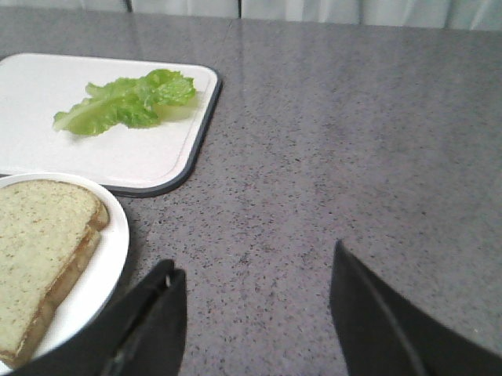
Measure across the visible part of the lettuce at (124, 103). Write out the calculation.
Actual size ≈ 14.8 cm
Opposite edges: (54, 118), (194, 90)
Apparent size = √((194 − 54)² + (118 − 90)²) = 143 px
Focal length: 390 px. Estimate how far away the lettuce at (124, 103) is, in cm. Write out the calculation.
Distance = focal length × actual size ÷ apparent size = 390 × 14.8 ÷ 143 = 40.4 cm
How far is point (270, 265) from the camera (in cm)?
30.6
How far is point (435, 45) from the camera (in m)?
0.589
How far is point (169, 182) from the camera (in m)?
0.361
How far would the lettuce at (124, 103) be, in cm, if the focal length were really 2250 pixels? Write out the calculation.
Distance = focal length × actual size ÷ apparent size = 2250 × 14.8 ÷ 143 = 232.9 cm
